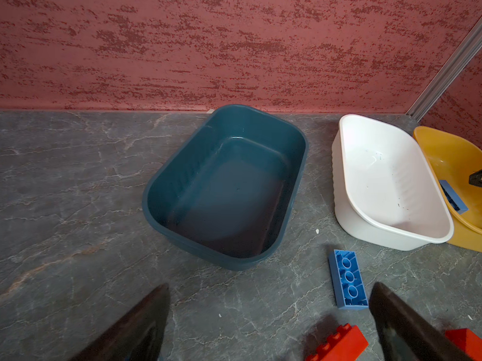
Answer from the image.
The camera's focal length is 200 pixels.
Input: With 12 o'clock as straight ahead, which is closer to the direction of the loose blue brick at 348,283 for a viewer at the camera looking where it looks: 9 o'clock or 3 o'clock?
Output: 3 o'clock.
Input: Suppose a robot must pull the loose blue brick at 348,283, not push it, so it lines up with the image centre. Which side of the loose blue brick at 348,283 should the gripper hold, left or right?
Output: Left.
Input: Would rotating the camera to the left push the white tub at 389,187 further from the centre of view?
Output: Yes.
